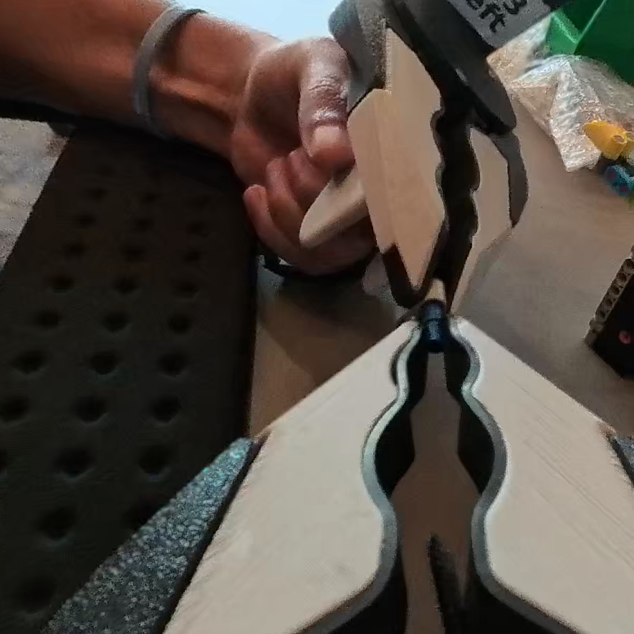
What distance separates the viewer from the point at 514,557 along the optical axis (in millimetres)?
67

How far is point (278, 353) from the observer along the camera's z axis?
10.69 inches

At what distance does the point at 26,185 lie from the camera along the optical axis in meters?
1.546

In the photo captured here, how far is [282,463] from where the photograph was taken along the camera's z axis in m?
0.091

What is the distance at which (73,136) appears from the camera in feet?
1.138

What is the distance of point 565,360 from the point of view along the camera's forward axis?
0.911 feet

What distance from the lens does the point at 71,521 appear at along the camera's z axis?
0.189 metres
